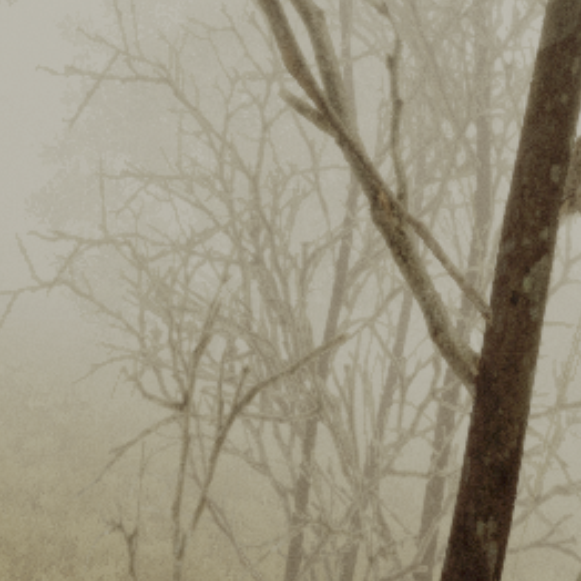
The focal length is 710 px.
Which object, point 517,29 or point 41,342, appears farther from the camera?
point 41,342

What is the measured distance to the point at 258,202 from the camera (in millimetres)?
6112

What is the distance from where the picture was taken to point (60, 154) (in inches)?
904

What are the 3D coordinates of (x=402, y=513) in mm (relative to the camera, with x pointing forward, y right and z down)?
(13071, 1689, 3535)

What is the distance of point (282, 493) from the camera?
7105mm

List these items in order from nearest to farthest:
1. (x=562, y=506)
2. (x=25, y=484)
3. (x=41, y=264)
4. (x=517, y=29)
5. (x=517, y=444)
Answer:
(x=517, y=444) < (x=517, y=29) < (x=25, y=484) < (x=562, y=506) < (x=41, y=264)

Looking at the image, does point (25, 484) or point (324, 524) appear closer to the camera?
point (324, 524)

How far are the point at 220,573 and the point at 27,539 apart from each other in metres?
2.22

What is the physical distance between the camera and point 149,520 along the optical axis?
10707 mm

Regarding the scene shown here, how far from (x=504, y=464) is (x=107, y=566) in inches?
256

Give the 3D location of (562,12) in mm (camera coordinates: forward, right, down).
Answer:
(1869, 683, -727)

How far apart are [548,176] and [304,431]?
17.2 feet

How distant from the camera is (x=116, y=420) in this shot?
14194 millimetres

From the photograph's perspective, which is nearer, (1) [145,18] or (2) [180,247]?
(2) [180,247]

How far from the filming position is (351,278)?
6.98 m

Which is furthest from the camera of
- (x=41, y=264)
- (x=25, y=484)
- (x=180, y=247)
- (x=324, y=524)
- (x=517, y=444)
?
(x=41, y=264)

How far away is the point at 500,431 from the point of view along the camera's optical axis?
1955 millimetres

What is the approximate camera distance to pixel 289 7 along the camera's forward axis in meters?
21.6

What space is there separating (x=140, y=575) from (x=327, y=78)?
7.56 meters

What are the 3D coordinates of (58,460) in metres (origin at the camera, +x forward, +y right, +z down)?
(11.46, -3.76, 2.64)

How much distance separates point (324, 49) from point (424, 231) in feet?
2.15

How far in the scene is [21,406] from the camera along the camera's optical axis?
1336 centimetres
